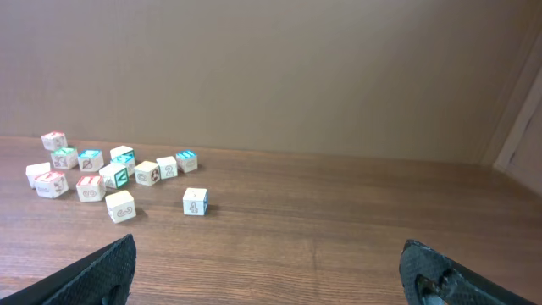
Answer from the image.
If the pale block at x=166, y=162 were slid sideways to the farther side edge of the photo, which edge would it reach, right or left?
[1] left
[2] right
2
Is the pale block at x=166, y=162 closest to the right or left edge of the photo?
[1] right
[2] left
2
